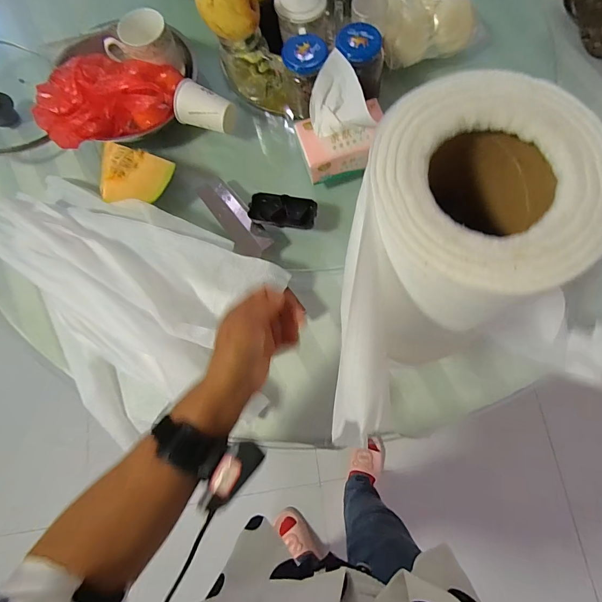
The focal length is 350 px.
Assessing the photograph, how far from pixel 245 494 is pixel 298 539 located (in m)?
0.217

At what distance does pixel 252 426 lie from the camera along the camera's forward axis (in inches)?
21.97

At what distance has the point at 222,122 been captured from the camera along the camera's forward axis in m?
0.624

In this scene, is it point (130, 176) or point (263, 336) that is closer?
point (263, 336)

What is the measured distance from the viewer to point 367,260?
0.187 m

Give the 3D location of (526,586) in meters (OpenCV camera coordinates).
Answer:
(0.714, 0.901, 1.049)

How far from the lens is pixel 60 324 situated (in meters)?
0.609

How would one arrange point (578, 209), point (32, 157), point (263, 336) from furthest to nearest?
point (32, 157), point (263, 336), point (578, 209)

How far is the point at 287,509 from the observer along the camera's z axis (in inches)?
46.26

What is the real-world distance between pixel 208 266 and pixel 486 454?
3.821 feet

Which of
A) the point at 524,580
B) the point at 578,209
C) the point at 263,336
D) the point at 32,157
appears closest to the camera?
the point at 578,209

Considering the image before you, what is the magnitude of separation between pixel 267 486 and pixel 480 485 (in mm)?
741

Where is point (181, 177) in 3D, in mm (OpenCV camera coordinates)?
(-220, -233, 690)

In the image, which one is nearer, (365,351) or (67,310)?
(365,351)

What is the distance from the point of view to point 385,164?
0.186 m

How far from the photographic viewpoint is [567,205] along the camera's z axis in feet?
0.553

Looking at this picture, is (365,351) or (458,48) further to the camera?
(458,48)

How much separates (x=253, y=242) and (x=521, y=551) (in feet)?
4.158

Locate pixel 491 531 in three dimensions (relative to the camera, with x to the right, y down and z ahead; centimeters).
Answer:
(64.7, 77.8, 113.5)

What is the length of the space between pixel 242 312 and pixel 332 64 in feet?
1.383

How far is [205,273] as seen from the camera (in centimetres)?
57.3

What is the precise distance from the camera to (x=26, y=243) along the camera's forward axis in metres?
0.587

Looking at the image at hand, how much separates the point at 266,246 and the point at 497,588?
4.197 ft
